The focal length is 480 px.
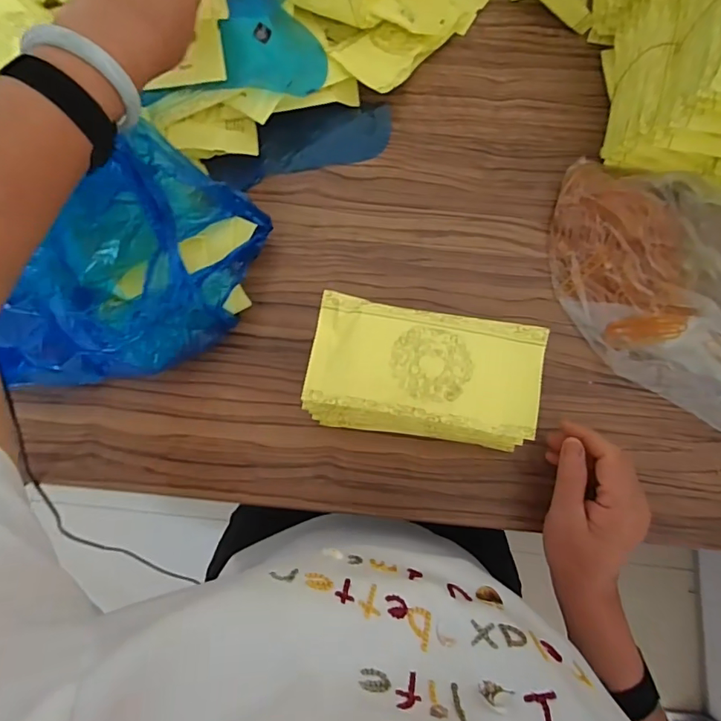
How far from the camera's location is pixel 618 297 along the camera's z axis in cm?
44.0

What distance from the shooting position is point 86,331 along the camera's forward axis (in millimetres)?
379

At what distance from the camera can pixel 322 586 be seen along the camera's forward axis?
27.1cm

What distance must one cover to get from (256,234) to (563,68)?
15.55 inches

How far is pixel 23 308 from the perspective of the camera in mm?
381

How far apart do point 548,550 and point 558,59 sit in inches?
20.42

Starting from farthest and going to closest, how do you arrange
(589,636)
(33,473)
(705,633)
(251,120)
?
(705,633) > (251,120) > (33,473) > (589,636)

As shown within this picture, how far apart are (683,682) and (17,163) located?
1.578 m

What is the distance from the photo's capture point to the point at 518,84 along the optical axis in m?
0.521

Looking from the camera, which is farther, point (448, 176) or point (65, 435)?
point (448, 176)

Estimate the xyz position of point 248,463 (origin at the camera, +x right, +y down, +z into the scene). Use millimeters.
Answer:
(-98, 90, 423)

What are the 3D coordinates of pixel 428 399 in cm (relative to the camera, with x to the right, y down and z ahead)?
(5.1, 2.9, 35.1)

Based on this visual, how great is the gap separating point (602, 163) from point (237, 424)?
0.439 meters

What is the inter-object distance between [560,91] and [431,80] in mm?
143

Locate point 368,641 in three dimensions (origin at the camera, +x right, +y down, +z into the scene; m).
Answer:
(0.005, 0.153, 0.261)

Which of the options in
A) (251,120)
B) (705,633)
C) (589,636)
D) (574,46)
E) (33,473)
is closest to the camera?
(589,636)

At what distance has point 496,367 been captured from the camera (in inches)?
13.89

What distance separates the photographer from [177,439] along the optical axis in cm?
43.1

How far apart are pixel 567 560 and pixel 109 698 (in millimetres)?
315

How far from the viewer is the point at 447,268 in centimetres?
47.0

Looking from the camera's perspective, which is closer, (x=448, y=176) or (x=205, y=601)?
(x=205, y=601)

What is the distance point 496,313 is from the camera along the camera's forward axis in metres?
0.463

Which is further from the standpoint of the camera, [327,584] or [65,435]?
[65,435]
